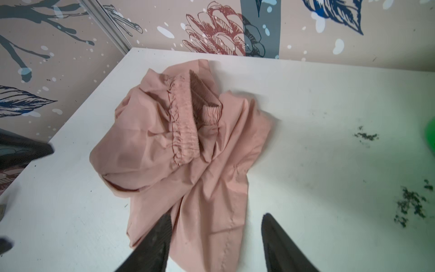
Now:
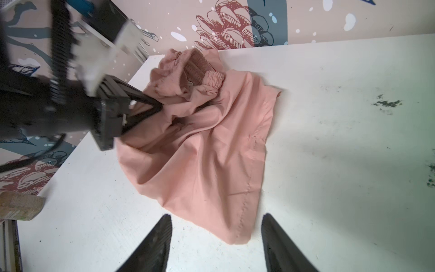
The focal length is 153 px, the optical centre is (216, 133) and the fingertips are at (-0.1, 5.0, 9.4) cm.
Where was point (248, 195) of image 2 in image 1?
[231, 233]
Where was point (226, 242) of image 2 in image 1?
out of view
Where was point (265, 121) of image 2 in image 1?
[252, 154]
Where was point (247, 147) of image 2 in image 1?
[230, 178]
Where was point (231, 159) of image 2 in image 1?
[216, 191]
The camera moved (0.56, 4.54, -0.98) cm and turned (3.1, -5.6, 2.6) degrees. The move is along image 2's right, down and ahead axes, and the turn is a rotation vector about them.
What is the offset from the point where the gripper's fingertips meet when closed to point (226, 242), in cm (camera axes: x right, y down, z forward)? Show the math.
Match in image 1: out of view, so can't triangulate
Depth by eye ≈ 20.1 cm
Right of the camera ≈ 1.3 cm
Down from the camera ≈ 13.4 cm
From the fingertips = (right, down, depth) − fingertips = (1.3, 13.4, 20.1) − (-0.1, 5.0, 9.4) = (1.4, 8.4, 10.7) cm
Between the fingers? no
